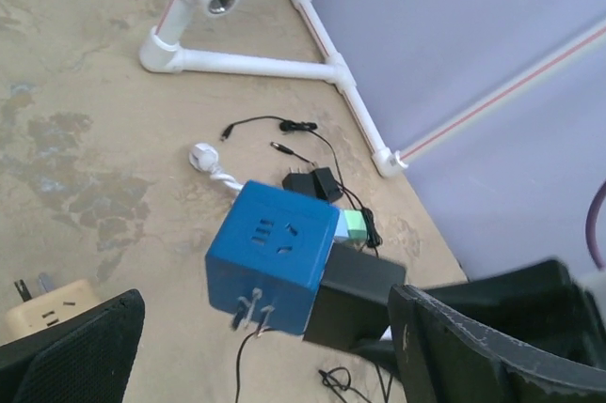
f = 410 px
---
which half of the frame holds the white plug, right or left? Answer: left
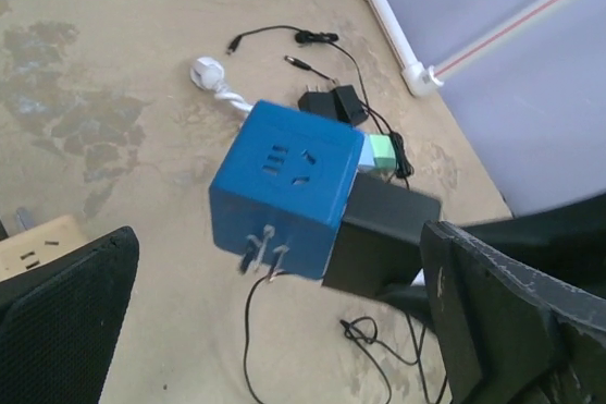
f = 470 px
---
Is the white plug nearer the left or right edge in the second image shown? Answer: left
